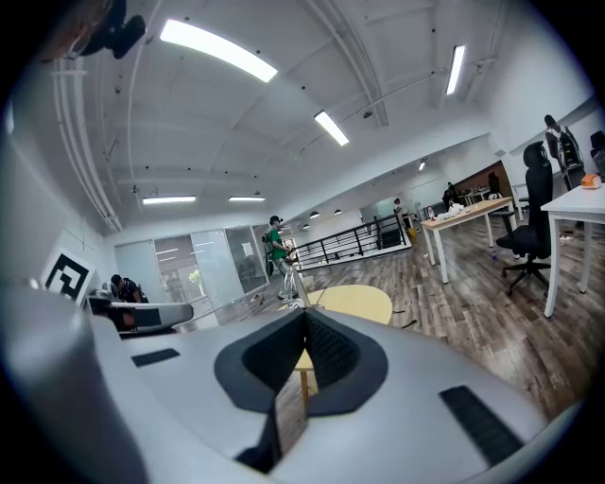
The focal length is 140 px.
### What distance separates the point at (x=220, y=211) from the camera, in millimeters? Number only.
4594

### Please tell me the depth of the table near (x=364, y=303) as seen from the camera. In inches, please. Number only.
21.4

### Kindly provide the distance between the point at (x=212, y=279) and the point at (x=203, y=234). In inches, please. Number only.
56.2

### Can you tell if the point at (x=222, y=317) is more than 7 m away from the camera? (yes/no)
No

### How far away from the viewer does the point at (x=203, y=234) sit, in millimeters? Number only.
4003

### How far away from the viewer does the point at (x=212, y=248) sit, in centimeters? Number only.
408.7

